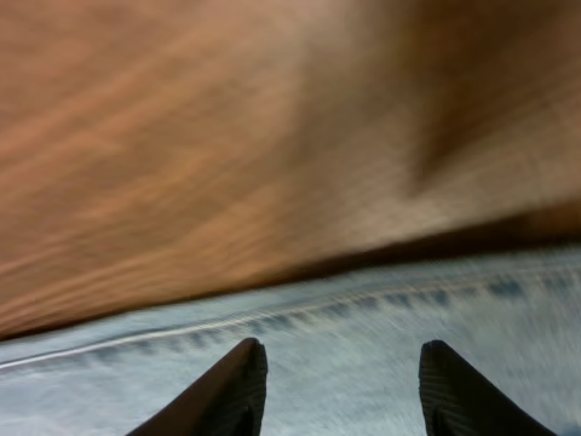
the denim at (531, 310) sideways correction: right 6.5 centimeters
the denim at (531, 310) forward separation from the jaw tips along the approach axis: 3.7 centimeters
